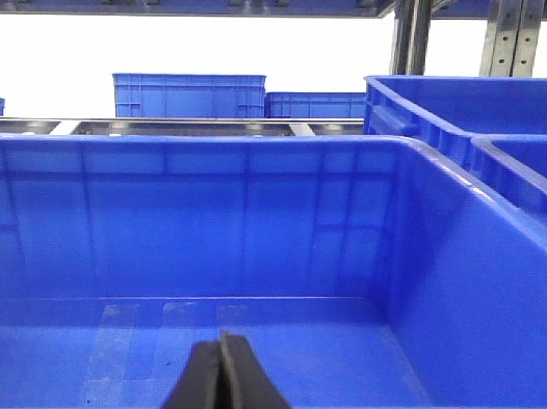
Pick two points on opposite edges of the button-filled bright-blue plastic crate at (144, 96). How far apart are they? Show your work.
True size ≈ 41.2 cm
Edges: (115, 95), (264, 96)
Size in pixels = √((264 − 115)² + (96 − 95)²) = 149 px
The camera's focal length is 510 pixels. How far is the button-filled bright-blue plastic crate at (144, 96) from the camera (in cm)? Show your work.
Depth = focal length × true size / size in pixels = 510 × 41.2 / 149 = 141.0 cm
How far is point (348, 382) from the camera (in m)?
0.40
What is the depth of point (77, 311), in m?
0.47
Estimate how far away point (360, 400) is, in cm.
38.2
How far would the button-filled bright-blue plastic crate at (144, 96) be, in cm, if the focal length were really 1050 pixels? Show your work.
Depth = focal length × true size / size in pixels = 1050 × 41.2 / 149 = 290.3 cm
